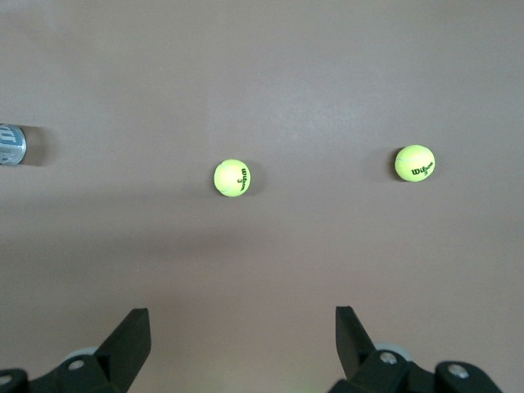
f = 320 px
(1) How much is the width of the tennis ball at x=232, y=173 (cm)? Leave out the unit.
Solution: 6.4
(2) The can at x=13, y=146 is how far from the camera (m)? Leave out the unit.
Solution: 0.562
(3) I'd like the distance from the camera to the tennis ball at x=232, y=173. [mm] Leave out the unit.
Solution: 558
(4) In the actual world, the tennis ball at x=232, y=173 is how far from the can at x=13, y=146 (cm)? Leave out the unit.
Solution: 39.6
